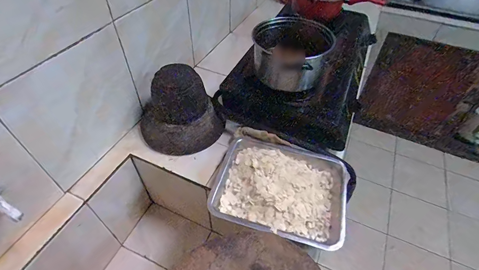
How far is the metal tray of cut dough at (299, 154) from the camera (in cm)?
64.7
